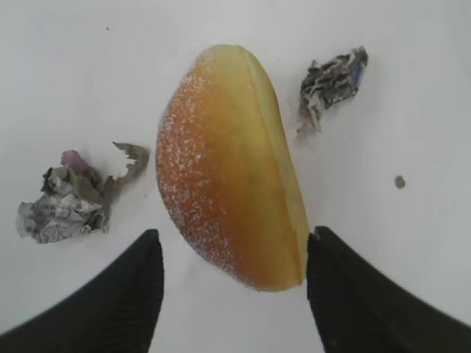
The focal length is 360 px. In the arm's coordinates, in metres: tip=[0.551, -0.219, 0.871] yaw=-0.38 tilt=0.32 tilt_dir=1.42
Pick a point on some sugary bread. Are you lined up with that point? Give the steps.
Sugary bread: at (228, 162)
Where the gripper would land: (236, 218)
Offset right in the picture ≈ -0.004 m
Offset up in the picture ≈ 0.022 m
Picture right, in the arm's axes = (cos(yaw), sin(yaw)) = (cos(-0.38), sin(-0.38)) = (0.929, -0.371)
Picture up, in the arm's axes = (-sin(yaw), cos(yaw)) = (0.371, 0.929)
Move = offset right * picture right + offset up * picture up = -0.004 * (0.929, -0.371) + 0.022 * (0.371, 0.929) = (0.004, 0.022) m
New position = tip + move = (0.551, -0.219) + (0.004, 0.022) = (0.555, -0.197) m
Length of the move = sqrt(0.004^2 + 0.022^2) = 0.022 m
Lined up (within 0.02 m)? 0.022 >= 0.02, so no
